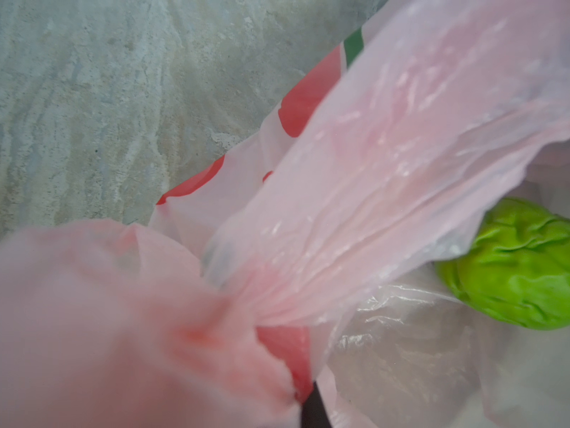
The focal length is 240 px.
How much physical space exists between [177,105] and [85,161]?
2.88 inches

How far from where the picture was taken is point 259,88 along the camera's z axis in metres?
0.18

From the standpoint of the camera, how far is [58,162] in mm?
173

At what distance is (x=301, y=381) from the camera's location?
0.236 feet

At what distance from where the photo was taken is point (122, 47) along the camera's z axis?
0.18 metres

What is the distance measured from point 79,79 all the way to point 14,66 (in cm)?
4.4

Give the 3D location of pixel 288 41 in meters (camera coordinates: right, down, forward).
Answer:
(0.003, -0.123, 0.185)

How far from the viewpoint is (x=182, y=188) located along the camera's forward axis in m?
0.16

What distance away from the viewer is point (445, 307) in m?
0.17

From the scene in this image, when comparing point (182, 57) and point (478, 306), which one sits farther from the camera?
point (182, 57)

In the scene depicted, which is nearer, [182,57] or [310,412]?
[310,412]

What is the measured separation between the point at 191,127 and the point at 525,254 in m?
0.22

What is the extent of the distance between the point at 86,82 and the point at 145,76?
41mm

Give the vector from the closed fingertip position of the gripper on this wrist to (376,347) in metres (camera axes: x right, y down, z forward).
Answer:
(0.061, 0.036, 0.070)

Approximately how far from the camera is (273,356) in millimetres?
90

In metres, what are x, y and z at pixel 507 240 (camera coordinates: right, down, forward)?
(0.125, 0.014, 0.129)

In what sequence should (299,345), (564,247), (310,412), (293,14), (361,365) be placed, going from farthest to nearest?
(293,14)
(361,365)
(564,247)
(299,345)
(310,412)

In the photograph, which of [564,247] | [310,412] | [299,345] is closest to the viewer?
[310,412]

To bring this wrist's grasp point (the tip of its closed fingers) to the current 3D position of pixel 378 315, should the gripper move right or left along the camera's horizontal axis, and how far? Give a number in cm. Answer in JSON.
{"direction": "right", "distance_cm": 6.3}

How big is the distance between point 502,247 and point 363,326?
0.10m

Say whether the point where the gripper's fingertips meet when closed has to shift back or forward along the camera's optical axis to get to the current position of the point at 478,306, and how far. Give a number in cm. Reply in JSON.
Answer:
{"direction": "forward", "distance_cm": 4.6}

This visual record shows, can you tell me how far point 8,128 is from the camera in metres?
0.17

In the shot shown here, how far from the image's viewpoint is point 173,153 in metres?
0.18

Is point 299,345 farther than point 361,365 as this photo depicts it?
No

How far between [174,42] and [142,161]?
0.284 feet

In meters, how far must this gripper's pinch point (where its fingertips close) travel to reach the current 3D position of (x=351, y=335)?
0.09

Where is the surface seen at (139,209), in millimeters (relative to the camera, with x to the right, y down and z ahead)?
(-101, -3, 171)
